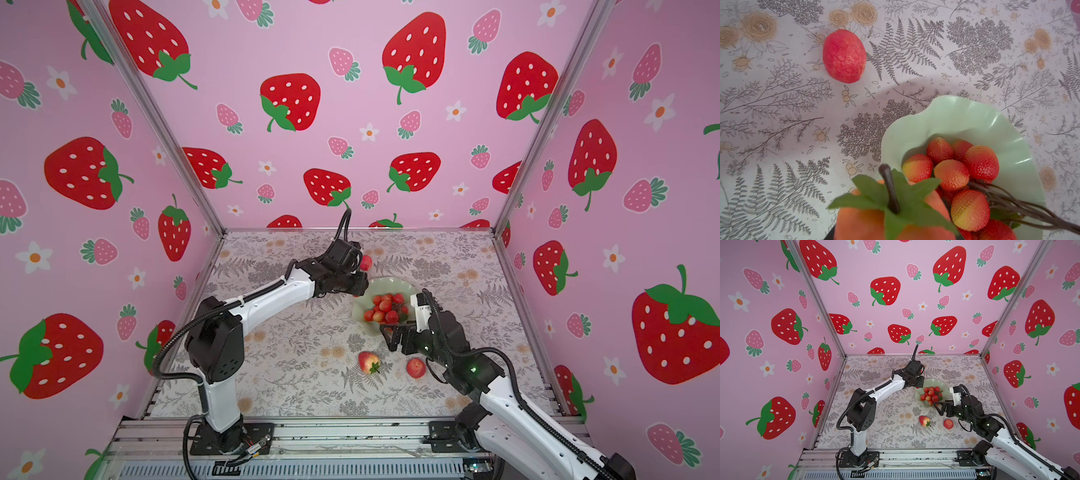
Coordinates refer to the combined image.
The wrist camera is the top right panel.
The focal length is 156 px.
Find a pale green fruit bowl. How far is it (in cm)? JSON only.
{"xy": [956, 112], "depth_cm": 19.8}
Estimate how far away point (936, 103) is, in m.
0.185
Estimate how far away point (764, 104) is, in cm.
20.2
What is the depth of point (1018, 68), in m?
0.297
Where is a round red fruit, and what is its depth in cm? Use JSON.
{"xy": [844, 56], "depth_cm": 18.1}
